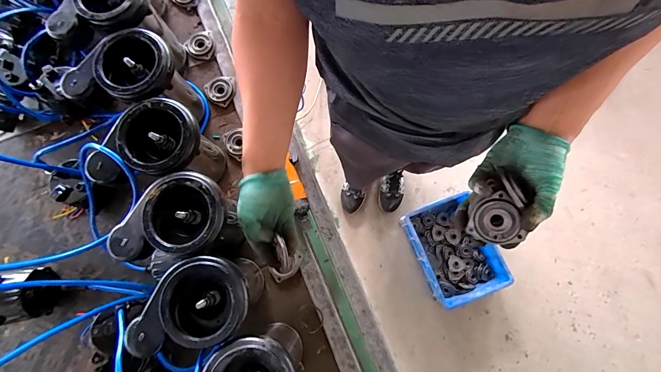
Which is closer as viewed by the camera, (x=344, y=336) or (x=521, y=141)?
(x=521, y=141)

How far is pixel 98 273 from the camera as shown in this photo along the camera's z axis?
60.6 cm

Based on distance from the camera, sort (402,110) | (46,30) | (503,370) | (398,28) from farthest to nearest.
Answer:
(503,370)
(46,30)
(402,110)
(398,28)

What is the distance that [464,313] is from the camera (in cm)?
129.9

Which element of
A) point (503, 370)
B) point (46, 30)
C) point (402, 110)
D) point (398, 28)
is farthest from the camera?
point (503, 370)

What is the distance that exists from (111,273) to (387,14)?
674 mm

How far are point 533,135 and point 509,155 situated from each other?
0.122ft

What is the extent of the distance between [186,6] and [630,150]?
186.1 centimetres

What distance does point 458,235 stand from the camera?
4.272 ft

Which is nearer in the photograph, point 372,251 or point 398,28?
point 398,28

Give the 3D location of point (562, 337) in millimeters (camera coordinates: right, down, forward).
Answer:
(955, 624, 1270)

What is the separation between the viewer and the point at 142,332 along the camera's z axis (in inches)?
16.15

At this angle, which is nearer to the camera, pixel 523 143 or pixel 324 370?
pixel 523 143

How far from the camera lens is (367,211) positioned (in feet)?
4.58

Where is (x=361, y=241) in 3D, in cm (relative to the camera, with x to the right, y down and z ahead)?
(13.5, 24.3, 135.7)

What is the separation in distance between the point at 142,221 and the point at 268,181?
182mm

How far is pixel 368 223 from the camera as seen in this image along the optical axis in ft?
4.52

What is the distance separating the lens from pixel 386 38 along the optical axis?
0.26 m

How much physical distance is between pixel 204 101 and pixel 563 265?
1.55 meters

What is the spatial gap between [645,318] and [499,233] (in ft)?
4.71

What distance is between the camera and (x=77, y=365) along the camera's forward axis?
0.57 m

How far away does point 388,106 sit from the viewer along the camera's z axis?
15.34 inches

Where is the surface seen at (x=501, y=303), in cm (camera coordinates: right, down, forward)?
(72.9, 50.0, 131.5)
